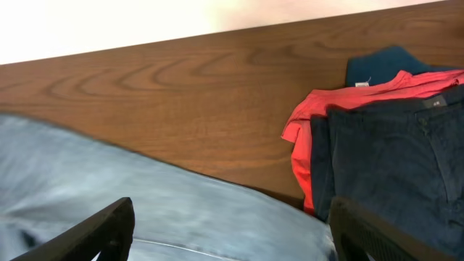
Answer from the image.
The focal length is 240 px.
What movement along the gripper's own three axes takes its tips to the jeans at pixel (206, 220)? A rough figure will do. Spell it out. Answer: Two inches to the left, then twelve inches down, then twelve inches forward
